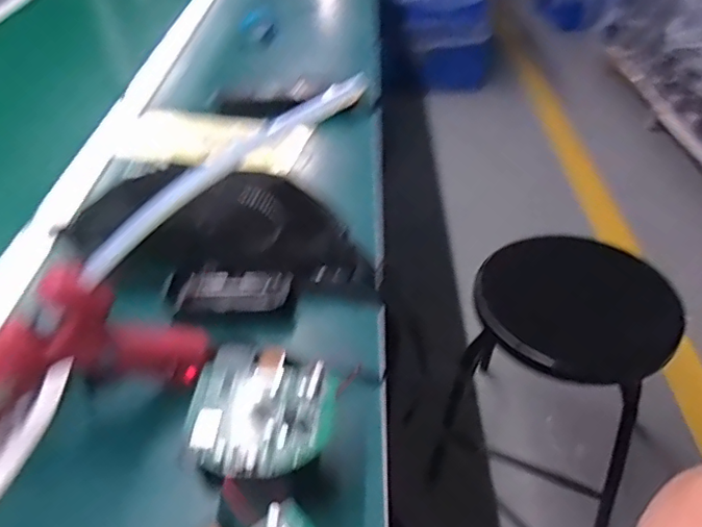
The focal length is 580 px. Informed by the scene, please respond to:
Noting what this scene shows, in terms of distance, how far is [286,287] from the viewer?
0.53 m

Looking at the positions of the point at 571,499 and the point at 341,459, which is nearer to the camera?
the point at 341,459

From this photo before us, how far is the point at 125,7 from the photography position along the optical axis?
2135 mm

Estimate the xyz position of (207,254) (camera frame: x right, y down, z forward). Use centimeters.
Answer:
(-13.9, -0.9, 56.7)

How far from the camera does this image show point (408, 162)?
6.955 ft

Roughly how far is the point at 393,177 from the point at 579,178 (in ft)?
2.10

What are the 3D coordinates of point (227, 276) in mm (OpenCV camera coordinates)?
(-117, 12, 553)

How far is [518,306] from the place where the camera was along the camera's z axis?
0.97 m

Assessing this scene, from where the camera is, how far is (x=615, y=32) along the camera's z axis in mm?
2493

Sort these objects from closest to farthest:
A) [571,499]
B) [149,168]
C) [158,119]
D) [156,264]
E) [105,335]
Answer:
[105,335] < [156,264] < [149,168] < [158,119] < [571,499]

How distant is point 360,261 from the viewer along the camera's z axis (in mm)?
563

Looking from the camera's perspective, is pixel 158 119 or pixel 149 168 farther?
pixel 158 119

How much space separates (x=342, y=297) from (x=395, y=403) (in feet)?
1.50

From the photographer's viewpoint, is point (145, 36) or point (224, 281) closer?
point (224, 281)

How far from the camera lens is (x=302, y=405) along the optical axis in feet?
1.23

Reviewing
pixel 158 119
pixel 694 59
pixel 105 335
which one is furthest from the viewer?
pixel 694 59

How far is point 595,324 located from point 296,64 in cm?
70.1

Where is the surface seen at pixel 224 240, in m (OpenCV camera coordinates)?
(-0.125, -0.023, 0.573)

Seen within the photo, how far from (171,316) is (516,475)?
862 millimetres

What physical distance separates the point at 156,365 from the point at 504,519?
86.6cm

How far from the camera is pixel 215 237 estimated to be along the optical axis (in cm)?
57.2

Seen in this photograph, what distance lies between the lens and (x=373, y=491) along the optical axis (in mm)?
405

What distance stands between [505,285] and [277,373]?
666 mm
